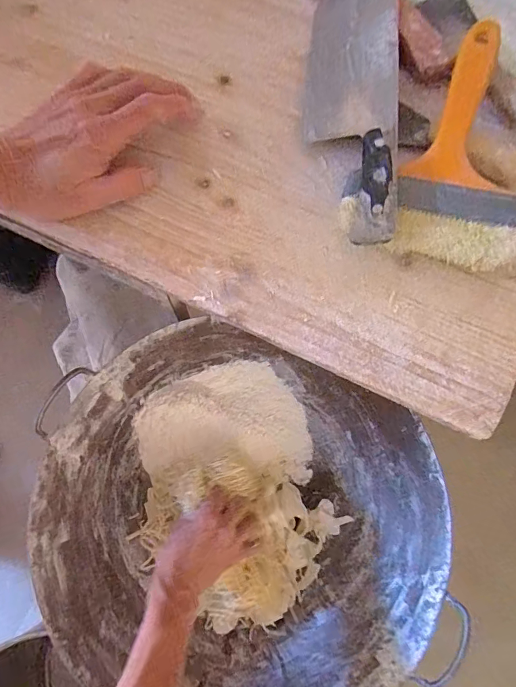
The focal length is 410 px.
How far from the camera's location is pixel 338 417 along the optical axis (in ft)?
2.06

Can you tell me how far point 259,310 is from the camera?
0.33 metres

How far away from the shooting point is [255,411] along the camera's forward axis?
0.63 meters

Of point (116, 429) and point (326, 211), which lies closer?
point (326, 211)

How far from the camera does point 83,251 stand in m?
0.34

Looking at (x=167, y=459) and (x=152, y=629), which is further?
(x=167, y=459)

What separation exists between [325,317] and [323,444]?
1.232 feet

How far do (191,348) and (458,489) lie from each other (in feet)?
4.01

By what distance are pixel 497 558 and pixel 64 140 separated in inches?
62.26

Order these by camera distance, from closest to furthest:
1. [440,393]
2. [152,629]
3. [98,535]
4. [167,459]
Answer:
[440,393], [152,629], [98,535], [167,459]

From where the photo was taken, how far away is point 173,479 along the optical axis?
0.58 m

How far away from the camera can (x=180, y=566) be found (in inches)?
17.89

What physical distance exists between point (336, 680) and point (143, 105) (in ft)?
2.11

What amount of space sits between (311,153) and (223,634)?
0.60m

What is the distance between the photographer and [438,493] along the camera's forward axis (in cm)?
53.3

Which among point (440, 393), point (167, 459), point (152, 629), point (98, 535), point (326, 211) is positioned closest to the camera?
point (440, 393)

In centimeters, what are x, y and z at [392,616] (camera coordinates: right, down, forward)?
(17.2, 35.1, 51.4)

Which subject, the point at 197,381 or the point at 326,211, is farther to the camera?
the point at 197,381

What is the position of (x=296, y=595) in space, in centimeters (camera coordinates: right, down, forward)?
(5.6, 36.8, 57.7)

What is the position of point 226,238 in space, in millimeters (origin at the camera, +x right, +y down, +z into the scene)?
(-26, -84, 342)

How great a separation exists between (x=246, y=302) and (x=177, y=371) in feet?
1.03

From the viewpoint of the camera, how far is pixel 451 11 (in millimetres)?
431

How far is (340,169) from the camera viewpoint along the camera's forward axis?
35.9 centimetres
